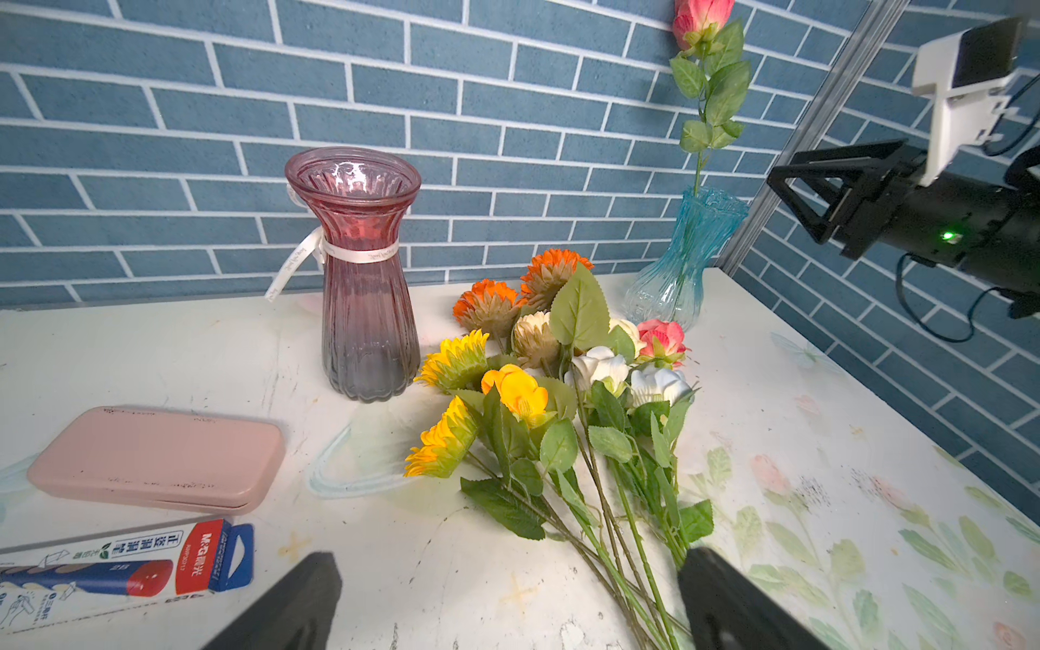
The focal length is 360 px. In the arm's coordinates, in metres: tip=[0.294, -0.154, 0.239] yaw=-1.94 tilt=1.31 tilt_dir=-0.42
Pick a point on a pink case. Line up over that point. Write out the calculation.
Pink case: pixel (138, 456)
Where the gripper would land: below the image
Gap right in the image ≈ -0.261 m
Gap up in the image ≈ 0.126 m
Image right, in the arm's axes = (cos(yaw), sin(yaw)) = (cos(-1.94), sin(-1.94)) = (-0.361, -0.933)
Image up, in the arm's axes = (-sin(yaw), cos(yaw)) = (0.933, -0.361)
Move = gap right · image right + gap up · image up = -0.261 · (-0.361, -0.933) + 0.126 · (0.933, -0.361) = (0.212, 0.198) m
Target = tip + move = (0.294, -0.154) + (0.212, 0.198) = (0.506, 0.044) m
Distance to move = √(0.212² + 0.198²) = 0.290 m
Lined up already (within 0.02 m)? 0.290 ≥ 0.02, so no
